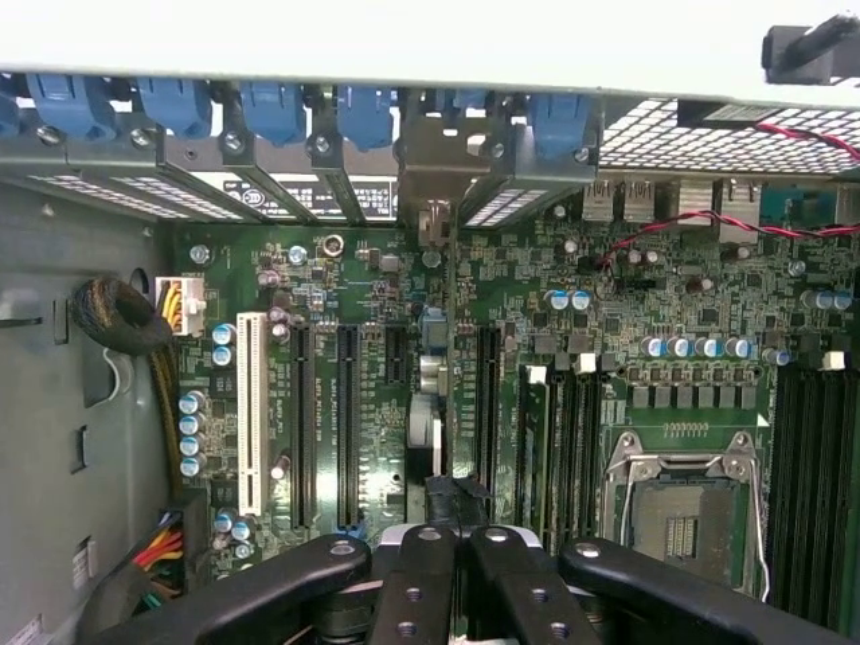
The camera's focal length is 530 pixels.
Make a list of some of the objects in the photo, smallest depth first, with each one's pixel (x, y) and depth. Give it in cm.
1. blue plastic latch: [79, 106]; 10.6 cm
2. blue plastic latch: [183, 106]; 10.8 cm
3. blue plastic latch: [274, 112]; 10.8 cm
4. blue plastic latch: [364, 117]; 11.1 cm
5. blue plastic latch: [558, 121]; 11.3 cm
6. black cable bundle: [109, 311]; 16.6 cm
7. white power connector: [187, 304]; 20.9 cm
8. white PCI slot: [251, 341]; 21.9 cm
9. black PCIe slot: [303, 386]; 23.0 cm
10. black PCIe slot: [348, 336]; 23.1 cm
11. black RAM slot: [395, 336]; 23.2 cm
12. black PCIe slot: [488, 339]; 23.5 cm
13. green motherboard: [636, 398]; 24.1 cm
14. black PCIe slot: [579, 472]; 24.3 cm
15. black RAM slot: [816, 410]; 24.7 cm

